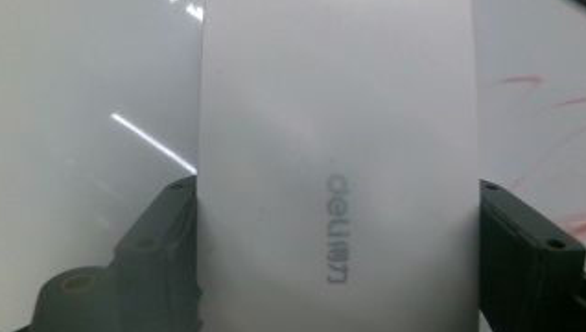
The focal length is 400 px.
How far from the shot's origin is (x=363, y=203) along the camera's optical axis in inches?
3.23

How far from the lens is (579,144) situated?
0.377 ft

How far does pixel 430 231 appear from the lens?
8.2cm

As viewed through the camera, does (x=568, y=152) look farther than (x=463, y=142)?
Yes

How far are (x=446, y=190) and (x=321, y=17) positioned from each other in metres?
0.044

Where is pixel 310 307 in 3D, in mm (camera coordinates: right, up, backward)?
(4, -29, -82)

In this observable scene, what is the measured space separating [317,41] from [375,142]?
0.024 meters

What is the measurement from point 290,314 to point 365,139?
0.129 ft

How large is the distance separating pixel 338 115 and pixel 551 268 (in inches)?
1.85

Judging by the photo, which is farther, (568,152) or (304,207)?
(568,152)

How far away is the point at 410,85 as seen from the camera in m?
0.083

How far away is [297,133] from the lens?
0.083 metres

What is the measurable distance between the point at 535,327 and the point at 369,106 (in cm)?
5.1

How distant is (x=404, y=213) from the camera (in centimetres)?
8.2

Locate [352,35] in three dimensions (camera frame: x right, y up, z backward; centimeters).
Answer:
(1.2, 2.7, -8.3)

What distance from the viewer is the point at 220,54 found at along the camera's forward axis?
84 mm

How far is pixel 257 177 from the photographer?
0.082 meters

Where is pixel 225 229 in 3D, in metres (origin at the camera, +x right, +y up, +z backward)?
(-0.014, -0.013, -0.082)

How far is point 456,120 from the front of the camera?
0.083 m

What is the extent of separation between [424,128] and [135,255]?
6.1cm
